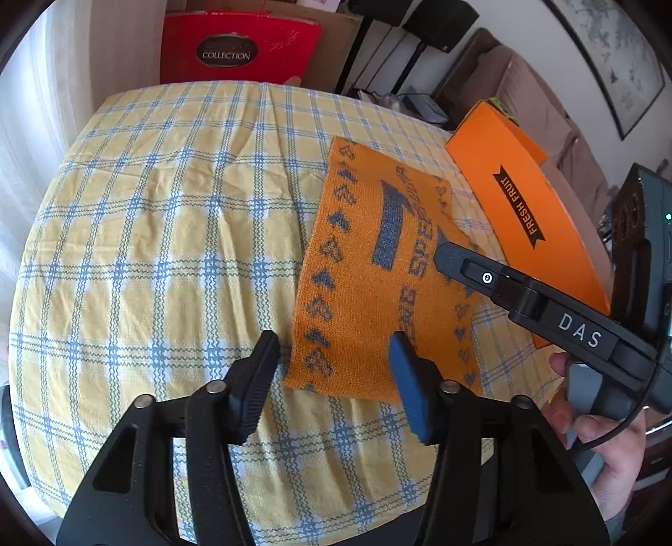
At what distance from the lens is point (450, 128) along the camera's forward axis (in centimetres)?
74.2

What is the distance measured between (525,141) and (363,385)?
45.0cm

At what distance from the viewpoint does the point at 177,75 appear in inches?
12.59

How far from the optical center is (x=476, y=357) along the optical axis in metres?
0.163

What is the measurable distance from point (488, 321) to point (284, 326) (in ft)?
0.538

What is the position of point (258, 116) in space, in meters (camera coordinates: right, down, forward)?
(-0.070, -0.144, 0.204)

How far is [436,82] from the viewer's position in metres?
0.816

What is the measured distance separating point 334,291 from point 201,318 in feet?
0.233

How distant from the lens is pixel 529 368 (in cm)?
18.0

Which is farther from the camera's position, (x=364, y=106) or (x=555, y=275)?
(x=364, y=106)

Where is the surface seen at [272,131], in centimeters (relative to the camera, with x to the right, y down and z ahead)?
(-5.3, -12.2, 20.0)

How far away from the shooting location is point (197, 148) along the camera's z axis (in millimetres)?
163

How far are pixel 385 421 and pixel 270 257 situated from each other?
4.45 inches

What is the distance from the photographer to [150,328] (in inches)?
4.12

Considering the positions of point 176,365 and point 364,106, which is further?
point 364,106

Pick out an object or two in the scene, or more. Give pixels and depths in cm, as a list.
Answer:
- orange knitted scarf (370, 290): 14.6 cm
- yellow-and-blue checked tablecloth (168, 219): 13.3 cm

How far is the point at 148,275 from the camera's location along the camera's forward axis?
0.379ft

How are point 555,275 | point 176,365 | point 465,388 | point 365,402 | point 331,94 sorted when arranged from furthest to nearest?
point 331,94
point 555,275
point 365,402
point 176,365
point 465,388
